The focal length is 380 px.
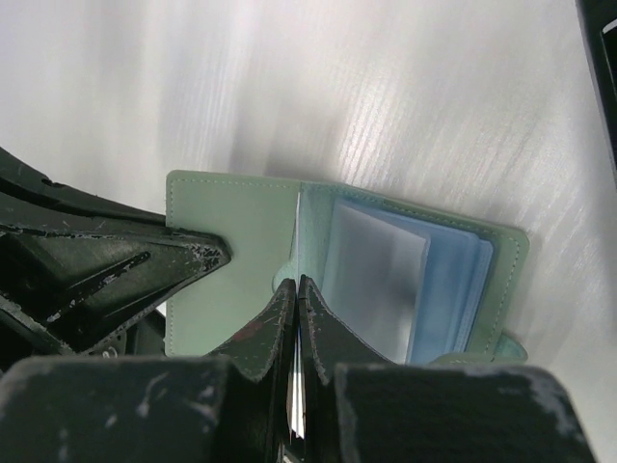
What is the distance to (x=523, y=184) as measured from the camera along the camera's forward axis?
137mm

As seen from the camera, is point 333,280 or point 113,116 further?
point 113,116

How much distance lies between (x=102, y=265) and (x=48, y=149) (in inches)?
10.50

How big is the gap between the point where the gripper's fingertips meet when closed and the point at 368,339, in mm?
46

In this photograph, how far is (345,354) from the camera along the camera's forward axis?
0.08 m

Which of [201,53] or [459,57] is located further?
[201,53]

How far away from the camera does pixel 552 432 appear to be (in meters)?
0.03

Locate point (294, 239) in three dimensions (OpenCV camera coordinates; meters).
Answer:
(-0.007, 0.002, 0.179)

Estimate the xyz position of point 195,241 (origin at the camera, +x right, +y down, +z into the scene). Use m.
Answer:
(-0.050, 0.003, 0.168)

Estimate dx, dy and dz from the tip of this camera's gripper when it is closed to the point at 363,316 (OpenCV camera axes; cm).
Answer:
(2.9, 1.7, 2.1)

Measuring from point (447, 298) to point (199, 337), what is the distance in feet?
0.39

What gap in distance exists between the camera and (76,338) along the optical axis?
0.536ft

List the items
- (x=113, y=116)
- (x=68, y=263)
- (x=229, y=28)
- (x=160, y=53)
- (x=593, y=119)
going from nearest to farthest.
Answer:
(x=593, y=119) → (x=68, y=263) → (x=229, y=28) → (x=160, y=53) → (x=113, y=116)

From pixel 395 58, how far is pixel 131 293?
0.15 metres

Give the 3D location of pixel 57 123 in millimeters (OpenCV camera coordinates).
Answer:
(-227, -100, 337)

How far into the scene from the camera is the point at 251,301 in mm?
191

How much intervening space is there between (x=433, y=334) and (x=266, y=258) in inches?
3.25

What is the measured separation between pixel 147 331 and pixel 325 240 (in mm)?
198

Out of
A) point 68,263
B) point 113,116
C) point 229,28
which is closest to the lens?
point 68,263

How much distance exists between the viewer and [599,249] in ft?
0.42

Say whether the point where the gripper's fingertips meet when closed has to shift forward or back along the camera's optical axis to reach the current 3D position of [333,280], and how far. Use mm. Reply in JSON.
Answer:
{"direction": "forward", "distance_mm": 27}

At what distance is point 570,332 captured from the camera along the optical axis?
0.14 m

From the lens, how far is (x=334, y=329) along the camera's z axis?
0.09 m

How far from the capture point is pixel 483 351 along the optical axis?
5.82 inches

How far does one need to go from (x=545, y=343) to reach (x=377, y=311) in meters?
0.07

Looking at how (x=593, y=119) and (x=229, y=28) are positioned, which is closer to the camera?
(x=593, y=119)

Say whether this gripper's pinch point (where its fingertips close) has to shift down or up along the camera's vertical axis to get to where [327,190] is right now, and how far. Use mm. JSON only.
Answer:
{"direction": "up", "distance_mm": 40}
